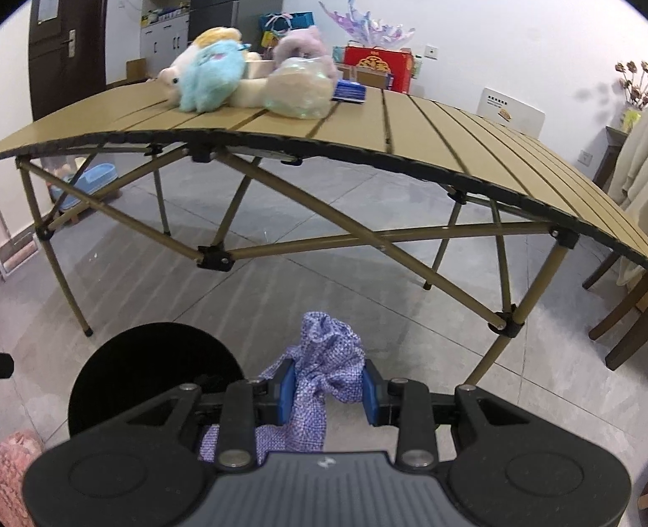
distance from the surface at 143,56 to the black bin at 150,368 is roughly 3.68 meters
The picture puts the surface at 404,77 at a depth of 1.46 meters.
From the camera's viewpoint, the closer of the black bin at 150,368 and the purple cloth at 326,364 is the purple cloth.
